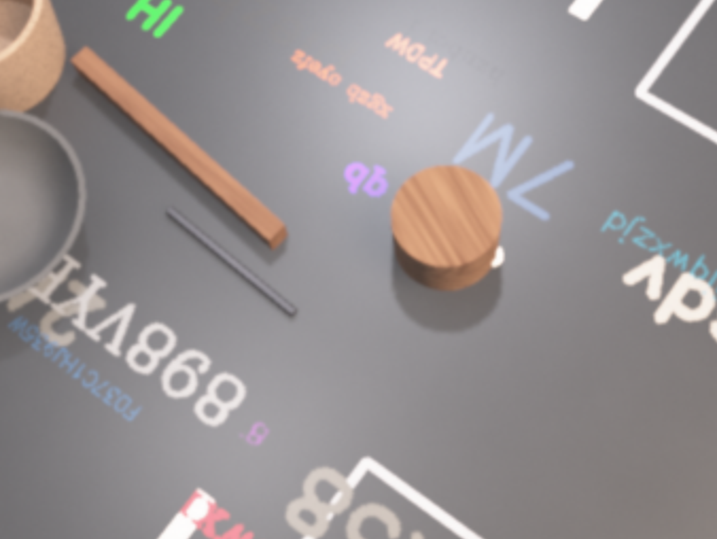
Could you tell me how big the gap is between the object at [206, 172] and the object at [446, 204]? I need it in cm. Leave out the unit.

4.8

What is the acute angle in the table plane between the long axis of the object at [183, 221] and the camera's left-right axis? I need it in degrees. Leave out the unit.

41

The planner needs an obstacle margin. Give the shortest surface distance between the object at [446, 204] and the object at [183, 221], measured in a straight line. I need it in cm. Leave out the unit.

5.0

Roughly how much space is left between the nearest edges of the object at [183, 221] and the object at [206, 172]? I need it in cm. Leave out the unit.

1.4

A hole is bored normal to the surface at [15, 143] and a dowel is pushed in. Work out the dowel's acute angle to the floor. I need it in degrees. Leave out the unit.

38

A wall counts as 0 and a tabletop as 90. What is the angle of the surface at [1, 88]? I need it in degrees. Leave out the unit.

4

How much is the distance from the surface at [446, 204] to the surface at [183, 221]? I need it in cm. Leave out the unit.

12.3

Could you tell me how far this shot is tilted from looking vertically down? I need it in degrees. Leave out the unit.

21

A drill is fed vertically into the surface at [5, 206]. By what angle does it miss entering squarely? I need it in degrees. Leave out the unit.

0

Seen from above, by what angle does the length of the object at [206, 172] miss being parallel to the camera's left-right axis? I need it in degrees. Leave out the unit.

44

